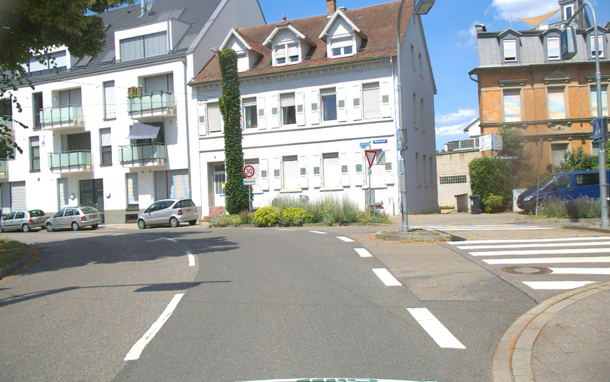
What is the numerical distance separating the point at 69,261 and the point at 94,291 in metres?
4.98

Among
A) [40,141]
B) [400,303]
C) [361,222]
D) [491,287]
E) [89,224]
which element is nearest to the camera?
[400,303]

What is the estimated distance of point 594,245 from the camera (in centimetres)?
1087

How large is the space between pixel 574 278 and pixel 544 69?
85.2 ft

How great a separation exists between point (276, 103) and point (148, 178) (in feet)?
34.0

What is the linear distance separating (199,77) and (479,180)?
730 inches

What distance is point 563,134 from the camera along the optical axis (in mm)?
30151

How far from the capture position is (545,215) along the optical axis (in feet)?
64.9

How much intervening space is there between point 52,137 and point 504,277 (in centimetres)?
3713

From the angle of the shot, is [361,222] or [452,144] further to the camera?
[452,144]

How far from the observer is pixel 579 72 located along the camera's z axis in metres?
30.6

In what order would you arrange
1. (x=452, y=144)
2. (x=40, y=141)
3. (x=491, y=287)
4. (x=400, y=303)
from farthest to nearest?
1. (x=452, y=144)
2. (x=40, y=141)
3. (x=491, y=287)
4. (x=400, y=303)

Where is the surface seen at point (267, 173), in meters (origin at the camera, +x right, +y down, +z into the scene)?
(-2.60, -0.87, 31.20)

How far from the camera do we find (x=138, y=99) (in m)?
34.3

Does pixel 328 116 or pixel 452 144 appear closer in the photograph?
pixel 328 116

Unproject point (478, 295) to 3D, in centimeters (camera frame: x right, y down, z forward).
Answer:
(227, 138, 688)

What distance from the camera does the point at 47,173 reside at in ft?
125

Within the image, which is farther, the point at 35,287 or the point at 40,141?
the point at 40,141

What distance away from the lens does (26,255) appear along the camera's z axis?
13.4 metres

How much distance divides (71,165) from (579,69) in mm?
33595

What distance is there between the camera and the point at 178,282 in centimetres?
853

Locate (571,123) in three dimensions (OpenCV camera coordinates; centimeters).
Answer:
(1543, -361, 3026)

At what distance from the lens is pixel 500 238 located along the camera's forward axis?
12.7 meters
